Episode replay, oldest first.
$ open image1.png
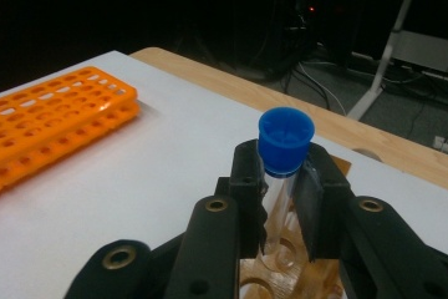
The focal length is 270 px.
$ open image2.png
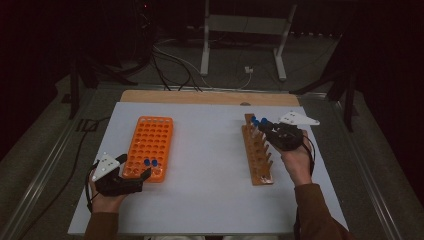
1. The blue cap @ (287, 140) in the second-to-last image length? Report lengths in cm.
Around 2 cm.
